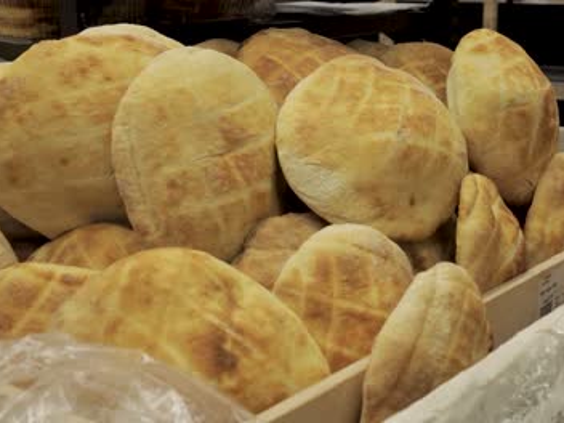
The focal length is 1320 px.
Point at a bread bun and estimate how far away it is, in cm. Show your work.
Position in the image: (503, 112)
Endpoints: (478, 29), (529, 202)
Apparent size = √((529 − 478)² + (202 − 29)²) = 180 px
True size ≈ 18.3 cm
Distance = focal length × true size / apparent size = 1320 × 18.3 / 180 = 134.2 cm
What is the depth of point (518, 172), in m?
1.34
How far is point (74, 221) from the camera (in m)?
1.24
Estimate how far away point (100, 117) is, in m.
1.21
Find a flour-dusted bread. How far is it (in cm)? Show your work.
Position in the image: (199, 322)
Endpoints: (84, 287), (327, 367)
Apparent size = √((327 − 84)² + (367 − 287)²) = 256 px
True size ≈ 20.1 cm
Distance = focal length × true size / apparent size = 1320 × 20.1 / 256 = 103.6 cm
